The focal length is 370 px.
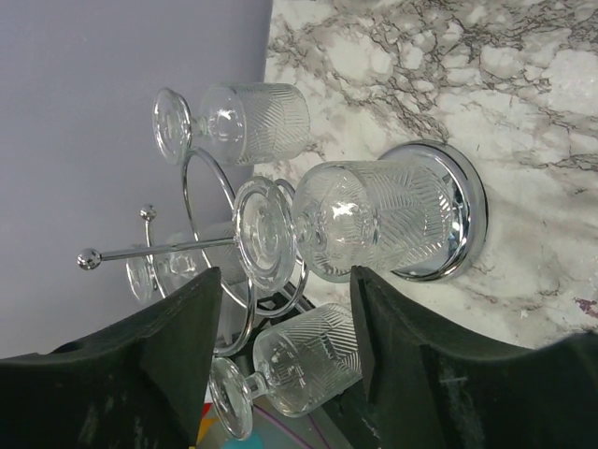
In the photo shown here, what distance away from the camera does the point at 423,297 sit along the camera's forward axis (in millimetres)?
398

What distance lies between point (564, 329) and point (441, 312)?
11.3 centimetres

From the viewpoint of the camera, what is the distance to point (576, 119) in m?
0.266

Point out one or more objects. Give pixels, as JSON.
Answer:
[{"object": "glass", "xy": [301, 368]}]

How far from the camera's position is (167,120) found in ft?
0.893

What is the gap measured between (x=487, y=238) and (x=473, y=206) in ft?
0.109

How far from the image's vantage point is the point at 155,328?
85 mm

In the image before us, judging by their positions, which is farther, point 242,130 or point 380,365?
point 242,130

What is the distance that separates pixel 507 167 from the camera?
1.013 feet

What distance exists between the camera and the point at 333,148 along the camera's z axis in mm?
486

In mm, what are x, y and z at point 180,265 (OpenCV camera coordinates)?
(-115, 36, 348)

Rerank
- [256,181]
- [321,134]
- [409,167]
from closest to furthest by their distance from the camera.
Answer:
[256,181], [409,167], [321,134]

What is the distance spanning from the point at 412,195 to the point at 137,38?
1.645 ft

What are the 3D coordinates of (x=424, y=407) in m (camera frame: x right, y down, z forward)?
(0.021, 0.031, 0.063)

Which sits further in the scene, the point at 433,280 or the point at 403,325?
the point at 433,280

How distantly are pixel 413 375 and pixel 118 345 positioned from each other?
0.058 metres

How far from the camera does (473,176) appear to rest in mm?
328

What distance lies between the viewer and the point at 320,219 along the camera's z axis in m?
0.183
